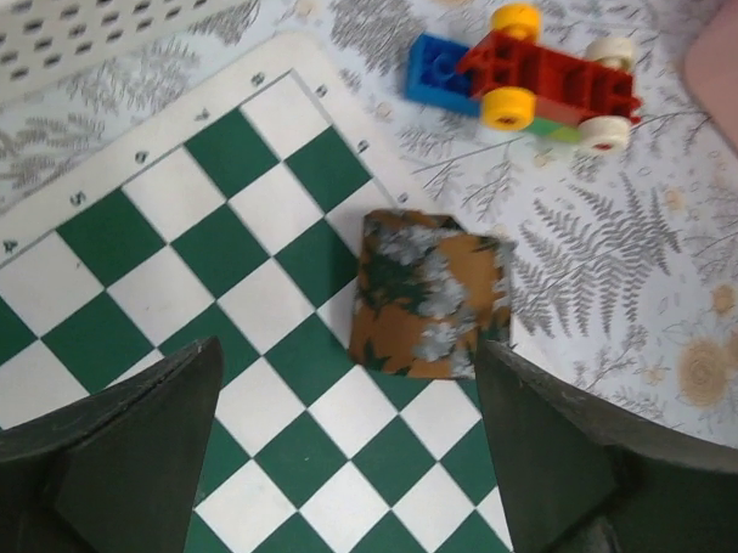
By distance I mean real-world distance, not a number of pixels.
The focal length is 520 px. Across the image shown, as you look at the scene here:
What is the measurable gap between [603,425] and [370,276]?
0.169m

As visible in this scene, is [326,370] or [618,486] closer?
[618,486]

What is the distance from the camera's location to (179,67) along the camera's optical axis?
0.270m

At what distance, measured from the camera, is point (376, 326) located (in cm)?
24.8

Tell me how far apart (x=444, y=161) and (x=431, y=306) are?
0.371ft

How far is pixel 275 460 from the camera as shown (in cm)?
26.8

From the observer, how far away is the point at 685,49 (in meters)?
0.384

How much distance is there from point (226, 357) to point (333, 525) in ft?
0.349

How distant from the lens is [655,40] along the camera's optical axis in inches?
14.79

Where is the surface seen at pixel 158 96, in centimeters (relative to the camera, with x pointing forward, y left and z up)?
(26.5, 10.8, 9.2)

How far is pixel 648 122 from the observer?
1.206 feet

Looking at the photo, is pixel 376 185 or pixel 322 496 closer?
pixel 322 496

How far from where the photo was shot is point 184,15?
0.255 m

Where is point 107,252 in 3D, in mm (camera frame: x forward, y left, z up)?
(251, 128, 12)

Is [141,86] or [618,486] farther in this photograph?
[141,86]

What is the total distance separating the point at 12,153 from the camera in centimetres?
24.2
